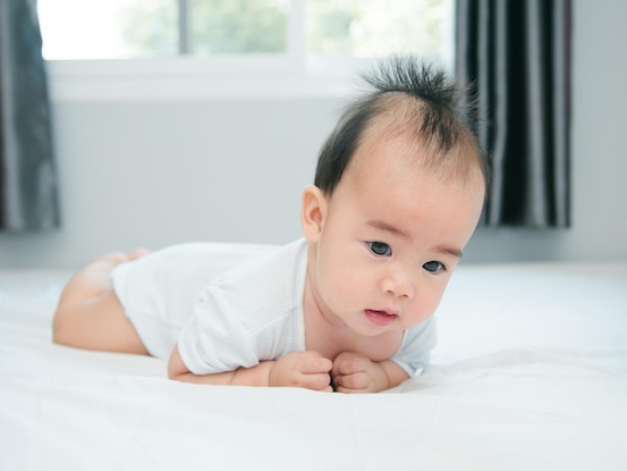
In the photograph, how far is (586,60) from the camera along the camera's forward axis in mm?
2608

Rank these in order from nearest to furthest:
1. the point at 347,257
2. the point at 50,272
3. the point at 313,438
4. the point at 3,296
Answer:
the point at 313,438 → the point at 347,257 → the point at 3,296 → the point at 50,272

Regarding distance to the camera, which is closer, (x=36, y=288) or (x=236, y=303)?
(x=236, y=303)

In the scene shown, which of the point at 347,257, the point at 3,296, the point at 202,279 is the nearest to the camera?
the point at 347,257

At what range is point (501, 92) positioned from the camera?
244 cm

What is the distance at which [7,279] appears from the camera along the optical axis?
2.07m

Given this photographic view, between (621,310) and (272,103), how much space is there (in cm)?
142

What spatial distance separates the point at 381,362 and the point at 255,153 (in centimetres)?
152

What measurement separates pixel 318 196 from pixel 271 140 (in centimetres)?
155

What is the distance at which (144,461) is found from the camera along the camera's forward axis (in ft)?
2.48

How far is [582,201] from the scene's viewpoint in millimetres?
2641

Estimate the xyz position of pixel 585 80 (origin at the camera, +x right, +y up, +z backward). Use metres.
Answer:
(0.94, 0.54, -2.61)

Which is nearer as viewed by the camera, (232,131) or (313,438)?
(313,438)

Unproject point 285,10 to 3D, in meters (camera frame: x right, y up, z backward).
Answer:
(-0.11, 0.86, -2.87)

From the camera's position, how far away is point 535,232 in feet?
8.64

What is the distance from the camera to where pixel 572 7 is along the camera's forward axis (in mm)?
2518

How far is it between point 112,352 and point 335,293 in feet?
1.73

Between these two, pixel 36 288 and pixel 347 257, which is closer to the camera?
pixel 347 257

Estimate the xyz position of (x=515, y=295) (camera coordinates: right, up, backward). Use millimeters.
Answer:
(487, -145, -1819)

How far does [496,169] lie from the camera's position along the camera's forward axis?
2454 millimetres

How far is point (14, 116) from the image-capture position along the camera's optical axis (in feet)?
8.00

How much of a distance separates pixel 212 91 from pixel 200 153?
0.22 metres

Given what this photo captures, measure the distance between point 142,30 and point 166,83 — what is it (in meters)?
0.44
